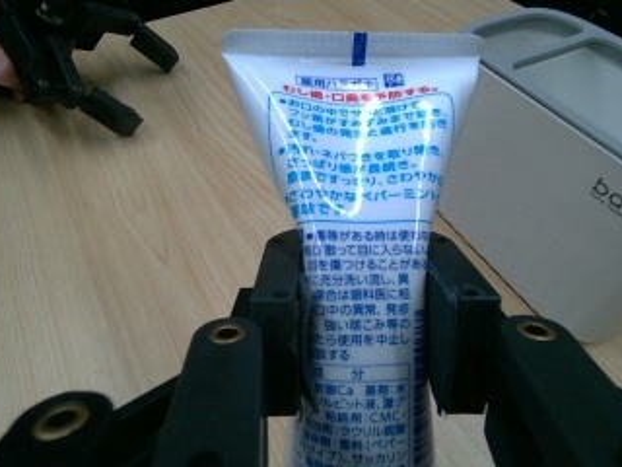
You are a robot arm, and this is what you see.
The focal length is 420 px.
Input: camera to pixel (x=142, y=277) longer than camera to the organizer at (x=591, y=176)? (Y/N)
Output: Y.
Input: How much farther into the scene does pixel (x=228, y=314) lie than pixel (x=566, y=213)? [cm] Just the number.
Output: 5.5
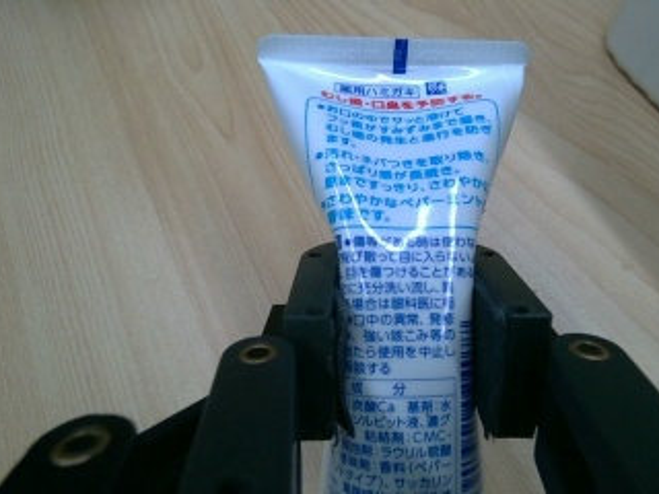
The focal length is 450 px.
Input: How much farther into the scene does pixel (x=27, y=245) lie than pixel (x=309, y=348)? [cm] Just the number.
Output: 12.4
